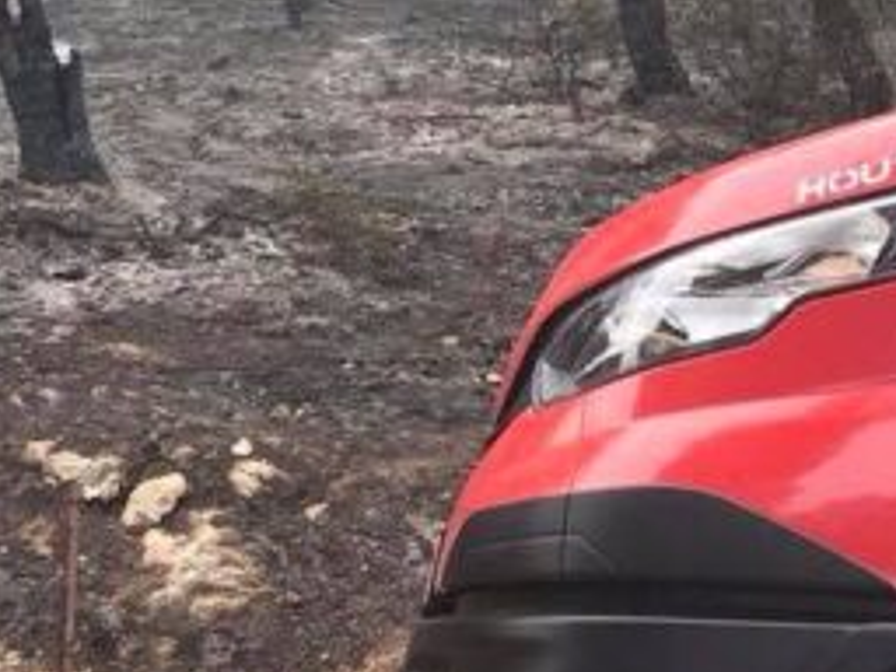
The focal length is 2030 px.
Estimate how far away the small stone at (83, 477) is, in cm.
682.4
